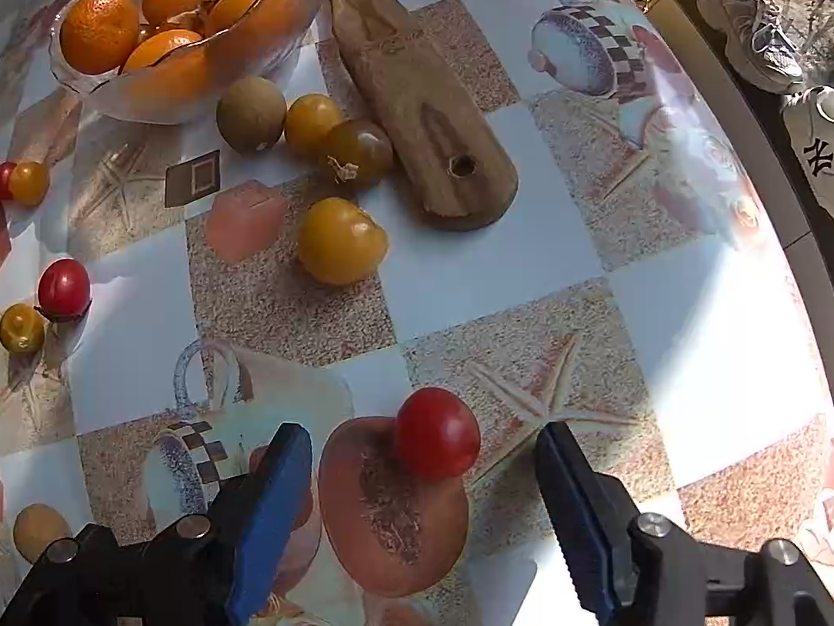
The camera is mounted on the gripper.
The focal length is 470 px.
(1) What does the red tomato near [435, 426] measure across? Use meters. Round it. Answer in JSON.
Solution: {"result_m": 0.02}
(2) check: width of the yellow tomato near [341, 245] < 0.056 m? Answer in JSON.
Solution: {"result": true}
